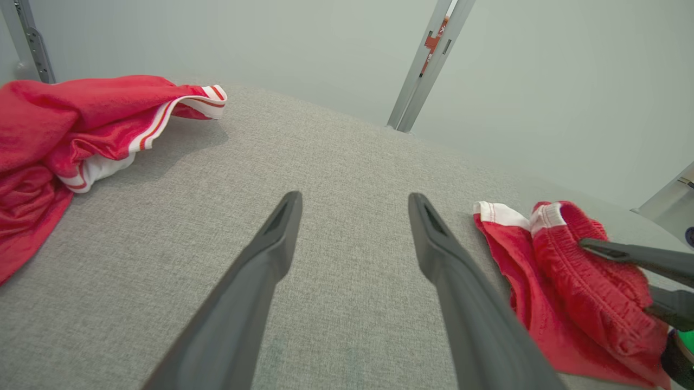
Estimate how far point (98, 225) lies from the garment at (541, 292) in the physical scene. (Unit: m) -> ~0.337m
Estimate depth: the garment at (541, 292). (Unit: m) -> ~0.206m
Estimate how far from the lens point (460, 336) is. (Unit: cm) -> ~6.1cm
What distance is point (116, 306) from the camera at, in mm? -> ~150mm
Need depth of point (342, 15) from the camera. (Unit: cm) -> ~62.6cm
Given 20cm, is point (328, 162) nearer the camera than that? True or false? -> false
